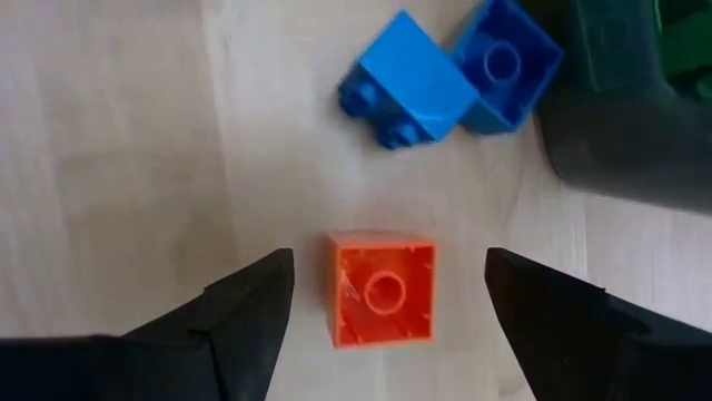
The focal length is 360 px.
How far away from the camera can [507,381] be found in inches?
6.11

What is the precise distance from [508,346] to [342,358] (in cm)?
7.3

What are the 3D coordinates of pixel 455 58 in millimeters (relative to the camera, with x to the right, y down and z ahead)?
(32, -47, 116)

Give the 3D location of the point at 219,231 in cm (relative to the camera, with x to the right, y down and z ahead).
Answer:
(-4.7, 1.0, 12.2)

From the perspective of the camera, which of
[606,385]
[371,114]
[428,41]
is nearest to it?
[606,385]

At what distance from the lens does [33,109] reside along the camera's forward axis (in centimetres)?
10.7

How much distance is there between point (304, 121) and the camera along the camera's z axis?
0.413 ft

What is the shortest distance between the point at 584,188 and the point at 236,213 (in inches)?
5.35

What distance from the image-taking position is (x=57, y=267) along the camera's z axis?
11.1 cm

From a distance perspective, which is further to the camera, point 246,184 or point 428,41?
point 246,184

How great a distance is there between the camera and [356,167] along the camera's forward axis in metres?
0.132

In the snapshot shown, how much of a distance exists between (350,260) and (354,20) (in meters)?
0.084

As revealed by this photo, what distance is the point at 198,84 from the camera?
11.7cm

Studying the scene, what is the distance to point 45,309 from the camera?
0.111m

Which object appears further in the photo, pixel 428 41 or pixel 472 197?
pixel 472 197

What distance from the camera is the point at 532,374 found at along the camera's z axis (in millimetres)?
83

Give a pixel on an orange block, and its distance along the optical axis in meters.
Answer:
(381, 291), 0.118 meters

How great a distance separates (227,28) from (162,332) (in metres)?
0.099
